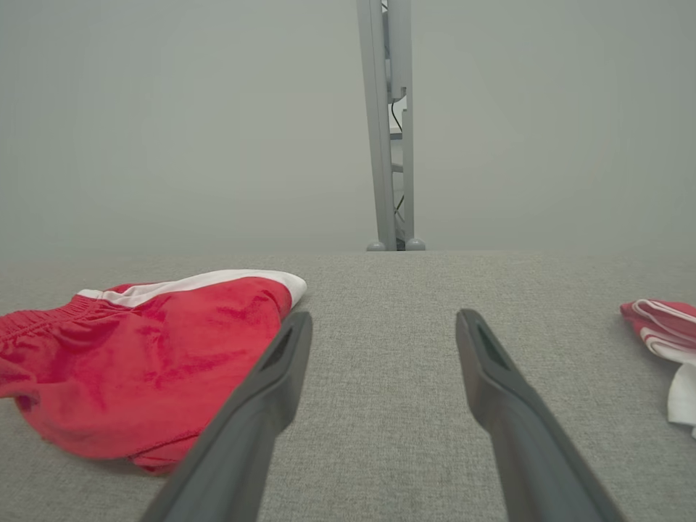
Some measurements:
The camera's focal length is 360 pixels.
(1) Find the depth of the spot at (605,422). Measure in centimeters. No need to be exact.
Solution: 17 centimeters
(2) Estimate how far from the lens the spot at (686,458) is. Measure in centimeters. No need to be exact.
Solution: 15 centimeters
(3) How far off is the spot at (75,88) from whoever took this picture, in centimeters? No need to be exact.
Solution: 61 centimeters
